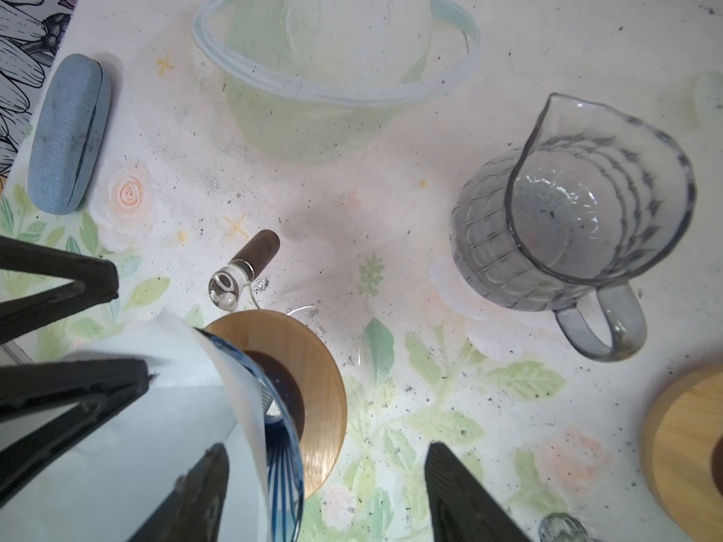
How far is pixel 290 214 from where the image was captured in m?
0.283

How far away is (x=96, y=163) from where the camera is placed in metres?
0.320

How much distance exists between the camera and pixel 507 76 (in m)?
0.261

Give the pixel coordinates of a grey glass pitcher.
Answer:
(573, 211)

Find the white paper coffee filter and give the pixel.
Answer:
(123, 422)

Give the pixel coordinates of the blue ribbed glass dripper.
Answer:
(285,450)

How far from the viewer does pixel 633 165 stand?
7.10 inches

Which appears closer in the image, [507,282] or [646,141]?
[646,141]

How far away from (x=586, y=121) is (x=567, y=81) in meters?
0.110

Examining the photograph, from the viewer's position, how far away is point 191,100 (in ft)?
0.997

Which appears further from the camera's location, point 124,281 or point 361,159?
point 124,281

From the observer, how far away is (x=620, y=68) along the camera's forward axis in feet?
0.823

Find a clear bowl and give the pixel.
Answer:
[325,70]

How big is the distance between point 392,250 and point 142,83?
0.320m

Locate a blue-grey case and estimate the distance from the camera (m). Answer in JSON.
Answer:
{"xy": [66, 136], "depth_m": 0.286}

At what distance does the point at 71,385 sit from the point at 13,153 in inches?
21.20

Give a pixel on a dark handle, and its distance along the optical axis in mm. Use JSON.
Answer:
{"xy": [264, 246], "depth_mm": 223}

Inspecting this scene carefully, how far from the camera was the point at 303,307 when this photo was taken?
27.8cm

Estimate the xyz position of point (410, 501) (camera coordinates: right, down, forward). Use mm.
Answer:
(40, 185, 257)

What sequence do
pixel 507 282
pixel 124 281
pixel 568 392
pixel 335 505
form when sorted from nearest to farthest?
pixel 507 282 < pixel 568 392 < pixel 335 505 < pixel 124 281

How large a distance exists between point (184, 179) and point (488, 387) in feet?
1.113

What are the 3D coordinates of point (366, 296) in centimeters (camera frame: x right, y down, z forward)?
(0.2, 2.2, 27.0)

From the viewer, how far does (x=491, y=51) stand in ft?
0.866
